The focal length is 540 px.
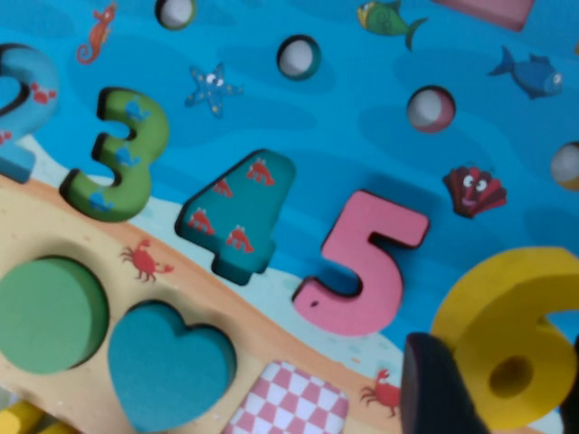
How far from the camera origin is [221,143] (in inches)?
6.49

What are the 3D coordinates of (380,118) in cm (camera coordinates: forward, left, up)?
(15.6, -2.8, 3.0)

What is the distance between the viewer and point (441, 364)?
0.097m

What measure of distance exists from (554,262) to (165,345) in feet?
0.347

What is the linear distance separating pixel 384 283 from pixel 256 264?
3.8 centimetres

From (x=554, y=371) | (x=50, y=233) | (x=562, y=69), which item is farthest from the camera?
(x=50, y=233)

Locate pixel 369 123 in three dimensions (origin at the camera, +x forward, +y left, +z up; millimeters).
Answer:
(156, -25, 29)

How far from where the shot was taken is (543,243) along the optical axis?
0.149 metres

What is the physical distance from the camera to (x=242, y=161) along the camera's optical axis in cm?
16.4

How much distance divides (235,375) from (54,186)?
0.083 metres

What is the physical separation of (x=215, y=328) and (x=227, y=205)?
0.123ft

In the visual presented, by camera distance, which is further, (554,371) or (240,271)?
(240,271)

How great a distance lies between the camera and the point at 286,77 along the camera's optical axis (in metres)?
0.160

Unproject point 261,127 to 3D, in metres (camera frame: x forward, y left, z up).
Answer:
(0.162, 0.006, 0.028)

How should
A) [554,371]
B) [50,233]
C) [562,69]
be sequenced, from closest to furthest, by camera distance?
[554,371] → [562,69] → [50,233]

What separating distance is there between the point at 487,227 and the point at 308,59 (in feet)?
0.227

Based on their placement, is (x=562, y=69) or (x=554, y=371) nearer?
(x=554, y=371)

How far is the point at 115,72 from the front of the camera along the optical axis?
17.0 cm

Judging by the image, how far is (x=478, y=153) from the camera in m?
0.151

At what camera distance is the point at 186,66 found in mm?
166

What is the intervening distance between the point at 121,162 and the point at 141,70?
29 millimetres

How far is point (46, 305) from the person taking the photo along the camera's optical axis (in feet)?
0.551

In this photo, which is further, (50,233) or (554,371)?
(50,233)
